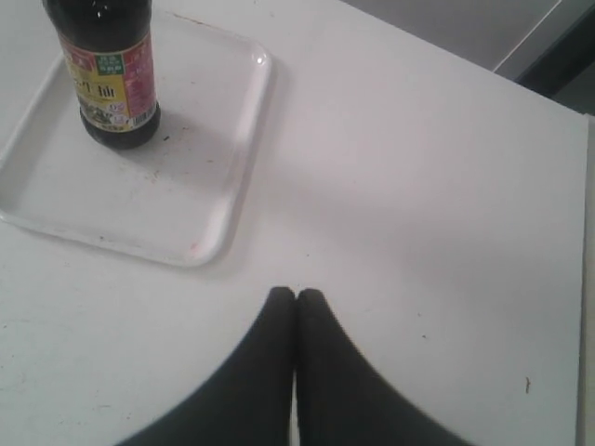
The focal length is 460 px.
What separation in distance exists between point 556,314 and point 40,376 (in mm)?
468

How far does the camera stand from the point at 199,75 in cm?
48.7

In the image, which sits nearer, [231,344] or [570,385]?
[231,344]

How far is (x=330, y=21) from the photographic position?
0.57m

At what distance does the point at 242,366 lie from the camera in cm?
8.0

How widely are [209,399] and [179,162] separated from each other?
39.0 centimetres

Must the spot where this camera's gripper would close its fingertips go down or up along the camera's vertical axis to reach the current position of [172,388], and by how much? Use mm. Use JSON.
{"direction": "down", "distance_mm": 112}

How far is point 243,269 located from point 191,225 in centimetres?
6.2

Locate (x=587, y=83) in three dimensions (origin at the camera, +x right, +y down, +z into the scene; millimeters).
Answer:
(639, -264, 1016)

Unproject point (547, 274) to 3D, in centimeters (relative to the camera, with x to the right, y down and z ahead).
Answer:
(26.2, 7.4, 48.3)

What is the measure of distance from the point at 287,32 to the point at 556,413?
1.580ft

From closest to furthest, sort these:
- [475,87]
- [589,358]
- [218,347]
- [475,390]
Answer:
1. [218,347]
2. [475,390]
3. [589,358]
4. [475,87]

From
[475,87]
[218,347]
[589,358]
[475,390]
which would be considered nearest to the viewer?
[218,347]

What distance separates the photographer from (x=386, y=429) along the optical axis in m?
0.06

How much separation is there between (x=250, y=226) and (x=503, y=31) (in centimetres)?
89.6

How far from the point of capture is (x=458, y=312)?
44.1 centimetres

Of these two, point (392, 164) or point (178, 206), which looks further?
point (392, 164)

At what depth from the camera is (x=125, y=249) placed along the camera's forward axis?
0.39 m

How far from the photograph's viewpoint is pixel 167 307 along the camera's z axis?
38.4 cm

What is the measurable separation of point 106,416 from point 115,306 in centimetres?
8.1

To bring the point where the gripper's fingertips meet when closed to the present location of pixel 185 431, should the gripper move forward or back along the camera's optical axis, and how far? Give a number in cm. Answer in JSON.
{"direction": "back", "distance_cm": 6.0}

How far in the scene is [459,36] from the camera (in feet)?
3.53

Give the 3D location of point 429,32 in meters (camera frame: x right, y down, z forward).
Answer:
(0.311, -0.398, 1.071)

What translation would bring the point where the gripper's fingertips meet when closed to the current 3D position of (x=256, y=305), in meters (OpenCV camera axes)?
(-0.034, 0.057, 0.281)

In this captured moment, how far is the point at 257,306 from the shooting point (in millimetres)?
401

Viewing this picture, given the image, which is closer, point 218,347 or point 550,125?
point 218,347

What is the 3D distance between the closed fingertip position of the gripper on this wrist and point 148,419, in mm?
284
